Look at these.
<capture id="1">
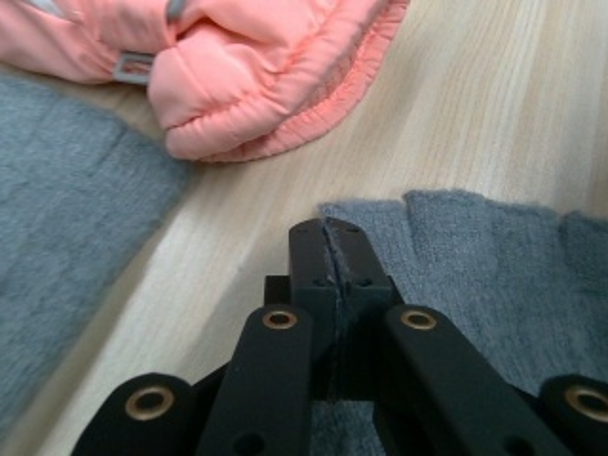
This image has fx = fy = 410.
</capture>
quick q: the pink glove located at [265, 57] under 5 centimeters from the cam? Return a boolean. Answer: False
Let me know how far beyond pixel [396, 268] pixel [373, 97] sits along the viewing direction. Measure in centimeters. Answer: Estimated 2.8 centimeters.
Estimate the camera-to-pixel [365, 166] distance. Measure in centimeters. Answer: I'd estimate 13.4 centimeters.
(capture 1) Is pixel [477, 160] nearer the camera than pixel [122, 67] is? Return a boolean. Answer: False
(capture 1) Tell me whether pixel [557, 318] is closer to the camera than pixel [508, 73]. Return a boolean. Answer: True
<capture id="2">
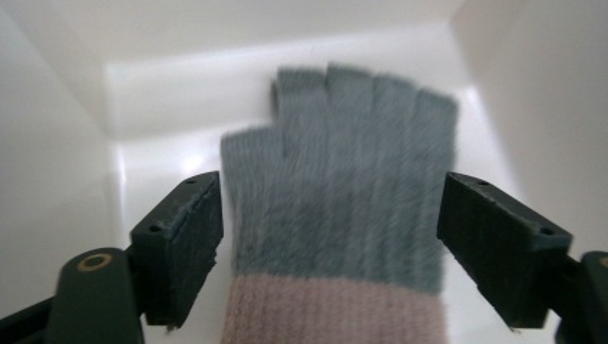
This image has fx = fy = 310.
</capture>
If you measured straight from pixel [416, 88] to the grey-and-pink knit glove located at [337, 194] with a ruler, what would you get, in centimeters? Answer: They're about 7.9 centimeters apart.
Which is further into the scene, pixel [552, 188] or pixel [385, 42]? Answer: It would be pixel [385, 42].
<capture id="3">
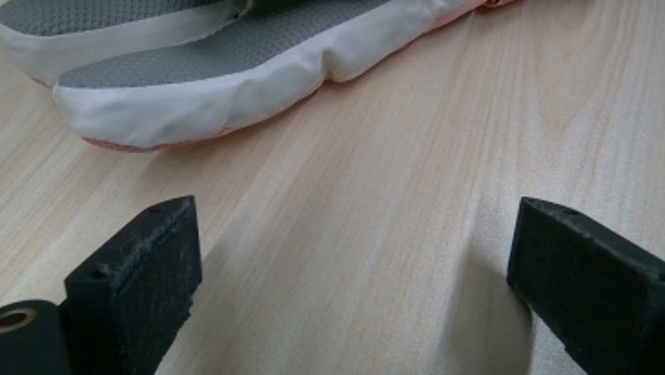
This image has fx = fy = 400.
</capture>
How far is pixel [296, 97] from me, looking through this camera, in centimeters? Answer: Its depth is about 11.9 centimeters.
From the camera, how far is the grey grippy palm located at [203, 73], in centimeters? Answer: Depth: 9.8 centimeters.
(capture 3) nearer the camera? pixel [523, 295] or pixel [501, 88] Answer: Pixel [523, 295].
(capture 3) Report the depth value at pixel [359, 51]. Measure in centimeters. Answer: Estimated at 12.5 centimeters.
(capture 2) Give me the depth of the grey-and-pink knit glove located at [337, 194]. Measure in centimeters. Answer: About 16.2 centimeters from the camera.
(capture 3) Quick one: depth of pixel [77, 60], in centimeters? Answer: Looks like 10.7 centimeters.
